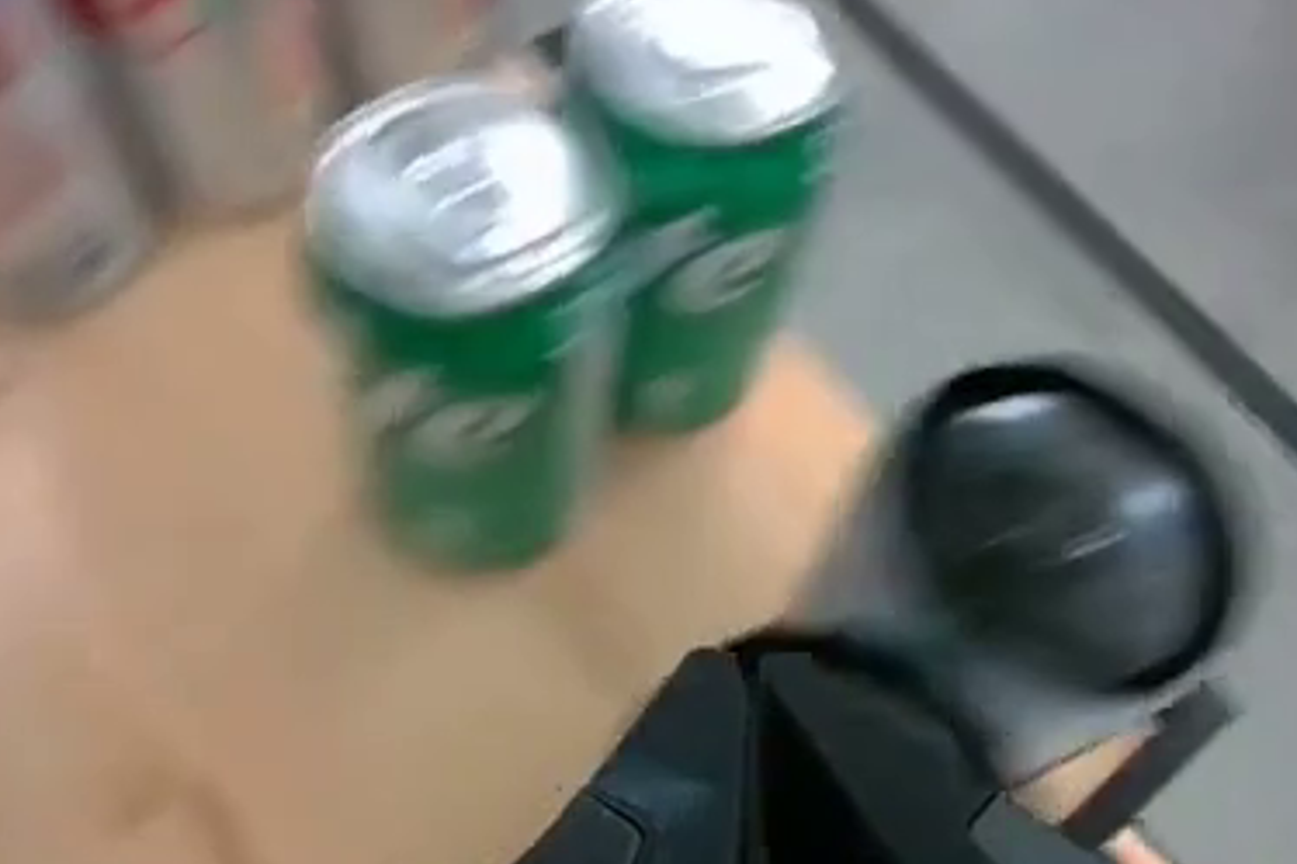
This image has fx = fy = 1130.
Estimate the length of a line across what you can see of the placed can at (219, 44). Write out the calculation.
Actual span ≈ 5.7 cm
Edge pixels: (105, 65), (317, 27)
Apparent span = √((317 − 105)² + (65 − 27)²) = 215 px
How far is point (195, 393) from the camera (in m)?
0.326
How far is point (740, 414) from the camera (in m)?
0.341
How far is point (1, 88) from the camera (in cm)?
25.5
